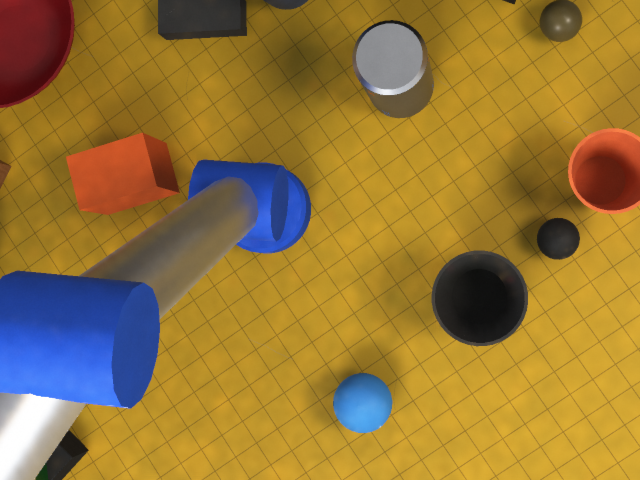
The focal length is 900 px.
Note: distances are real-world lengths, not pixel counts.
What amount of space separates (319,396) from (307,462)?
67 millimetres

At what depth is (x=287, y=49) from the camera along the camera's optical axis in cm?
91.9

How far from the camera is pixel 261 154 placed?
3.016ft

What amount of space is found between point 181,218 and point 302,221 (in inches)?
9.73

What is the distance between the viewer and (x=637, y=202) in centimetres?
77.7

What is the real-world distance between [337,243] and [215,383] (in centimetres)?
18.9

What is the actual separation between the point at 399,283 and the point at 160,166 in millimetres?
263

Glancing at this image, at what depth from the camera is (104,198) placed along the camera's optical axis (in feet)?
2.87

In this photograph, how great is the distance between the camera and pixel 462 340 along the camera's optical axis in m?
0.79

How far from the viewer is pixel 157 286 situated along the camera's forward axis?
1.799 feet

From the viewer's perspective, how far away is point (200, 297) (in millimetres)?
924

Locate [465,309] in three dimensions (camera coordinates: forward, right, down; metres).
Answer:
(0.873, 0.142, 0.068)

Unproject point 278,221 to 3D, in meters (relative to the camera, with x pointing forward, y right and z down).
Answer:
(0.798, -0.037, -0.016)

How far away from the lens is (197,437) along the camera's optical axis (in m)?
0.92

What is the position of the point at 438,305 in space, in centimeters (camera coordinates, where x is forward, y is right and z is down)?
(81.0, 10.7, 5.9)

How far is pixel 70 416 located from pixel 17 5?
0.61 m

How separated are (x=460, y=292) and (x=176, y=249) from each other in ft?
1.20

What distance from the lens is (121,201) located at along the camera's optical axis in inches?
35.14
